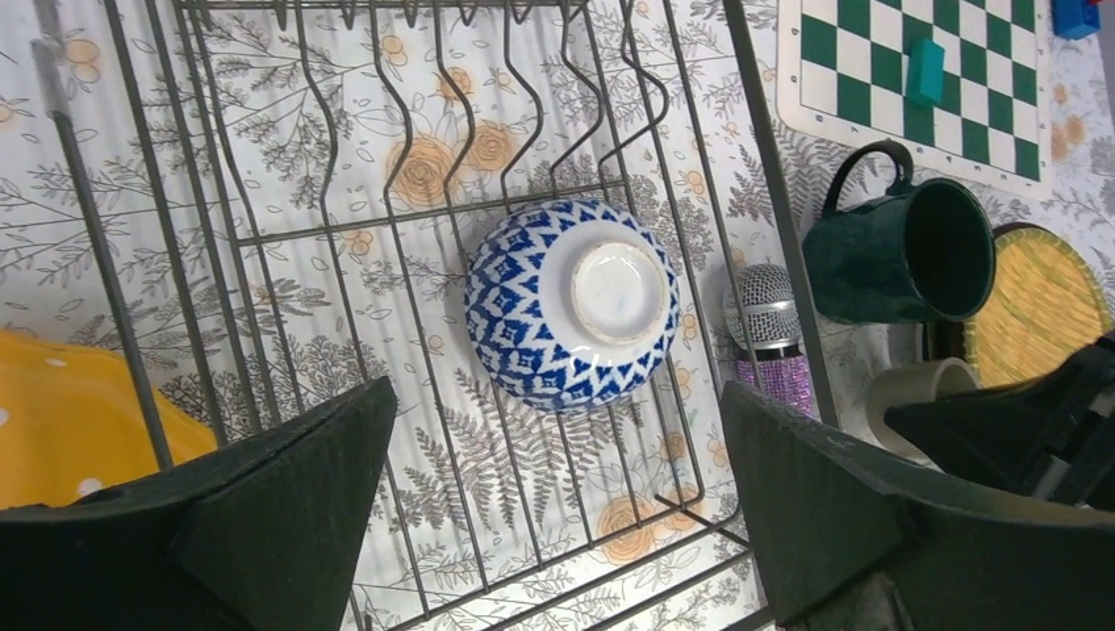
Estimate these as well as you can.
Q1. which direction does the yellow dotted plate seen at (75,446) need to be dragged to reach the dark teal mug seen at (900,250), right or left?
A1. Right.

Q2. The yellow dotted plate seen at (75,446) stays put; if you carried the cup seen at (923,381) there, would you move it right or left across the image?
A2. Left.

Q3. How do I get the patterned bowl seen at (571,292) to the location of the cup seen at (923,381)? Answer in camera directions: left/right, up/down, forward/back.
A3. Right: 22.6 centimetres, down: 5.1 centimetres, forward: 10.8 centimetres.

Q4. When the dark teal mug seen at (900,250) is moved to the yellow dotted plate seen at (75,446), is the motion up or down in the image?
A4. Down.

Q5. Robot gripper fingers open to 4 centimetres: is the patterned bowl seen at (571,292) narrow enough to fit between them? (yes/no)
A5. No.

